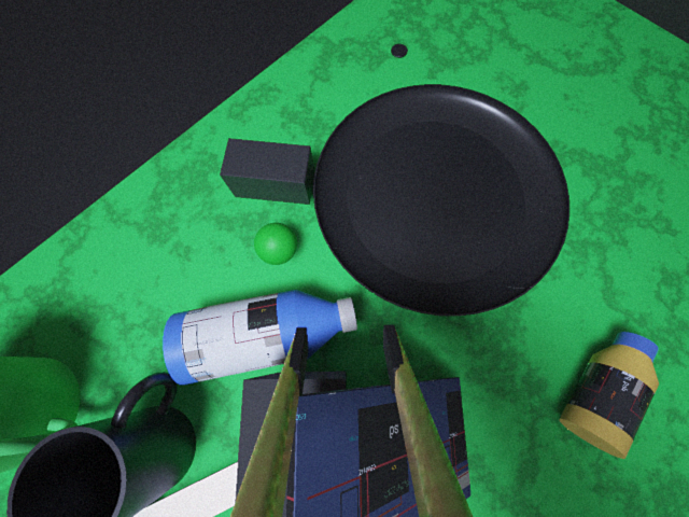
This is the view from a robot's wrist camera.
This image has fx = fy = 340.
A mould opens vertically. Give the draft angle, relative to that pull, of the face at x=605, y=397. 52 deg
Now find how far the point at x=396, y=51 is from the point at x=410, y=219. 23.2 centimetres
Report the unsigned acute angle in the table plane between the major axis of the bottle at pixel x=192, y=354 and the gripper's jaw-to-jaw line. 10 deg
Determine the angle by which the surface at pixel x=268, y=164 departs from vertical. 90 deg
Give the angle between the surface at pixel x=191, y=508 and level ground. 0 deg
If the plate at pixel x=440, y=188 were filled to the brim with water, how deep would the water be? 2.0 centimetres
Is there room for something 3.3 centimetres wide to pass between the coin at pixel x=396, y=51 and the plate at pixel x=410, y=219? yes
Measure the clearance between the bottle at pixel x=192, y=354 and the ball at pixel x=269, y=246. 3.2 centimetres
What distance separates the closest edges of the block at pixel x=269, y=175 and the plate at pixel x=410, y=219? 0.4 centimetres
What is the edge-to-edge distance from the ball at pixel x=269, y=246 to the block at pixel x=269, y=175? 3.4 centimetres
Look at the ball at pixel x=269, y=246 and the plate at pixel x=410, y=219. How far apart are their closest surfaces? 2.5 centimetres
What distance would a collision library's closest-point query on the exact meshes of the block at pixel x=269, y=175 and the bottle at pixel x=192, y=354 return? 10.2 centimetres
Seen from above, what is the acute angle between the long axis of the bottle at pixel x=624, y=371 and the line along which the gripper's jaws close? 52 deg
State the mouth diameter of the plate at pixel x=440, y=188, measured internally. 26.2 centimetres
